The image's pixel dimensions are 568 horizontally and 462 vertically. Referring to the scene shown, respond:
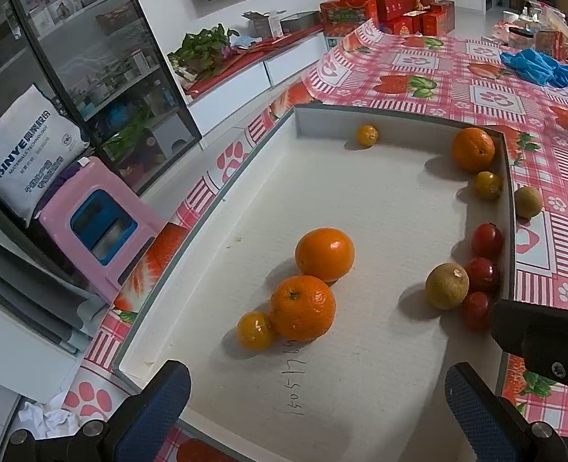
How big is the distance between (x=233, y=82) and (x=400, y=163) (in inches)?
60.25

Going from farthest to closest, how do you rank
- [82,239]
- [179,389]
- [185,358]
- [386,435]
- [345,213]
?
[82,239] > [345,213] > [185,358] > [386,435] > [179,389]

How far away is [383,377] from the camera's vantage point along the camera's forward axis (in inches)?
5.90

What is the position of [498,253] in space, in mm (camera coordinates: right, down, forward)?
(139, 10, 165)

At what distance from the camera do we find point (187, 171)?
56.54 inches

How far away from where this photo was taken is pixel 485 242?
0.558 ft

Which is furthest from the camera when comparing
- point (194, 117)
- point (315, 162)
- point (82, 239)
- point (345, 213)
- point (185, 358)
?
point (194, 117)

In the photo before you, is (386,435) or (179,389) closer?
(179,389)

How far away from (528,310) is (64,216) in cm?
105.7

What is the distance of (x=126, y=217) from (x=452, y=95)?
3.433 feet

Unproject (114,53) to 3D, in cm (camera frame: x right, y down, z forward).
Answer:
(-76.7, -81.8, 106.0)

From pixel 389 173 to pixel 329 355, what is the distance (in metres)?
0.167

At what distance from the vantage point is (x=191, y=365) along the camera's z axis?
0.186 m

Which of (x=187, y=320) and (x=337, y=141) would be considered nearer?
(x=187, y=320)

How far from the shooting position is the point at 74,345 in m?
0.897

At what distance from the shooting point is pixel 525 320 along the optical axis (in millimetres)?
66

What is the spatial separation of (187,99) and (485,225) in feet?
4.930

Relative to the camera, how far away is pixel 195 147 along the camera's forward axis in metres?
1.523

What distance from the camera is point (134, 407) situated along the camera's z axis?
72 mm

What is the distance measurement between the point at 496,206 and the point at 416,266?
0.303ft

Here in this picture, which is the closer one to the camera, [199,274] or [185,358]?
[185,358]

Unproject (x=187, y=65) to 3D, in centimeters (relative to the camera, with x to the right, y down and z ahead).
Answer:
(-54.1, -92.2, 146.4)

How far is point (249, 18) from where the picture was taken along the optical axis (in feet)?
5.431
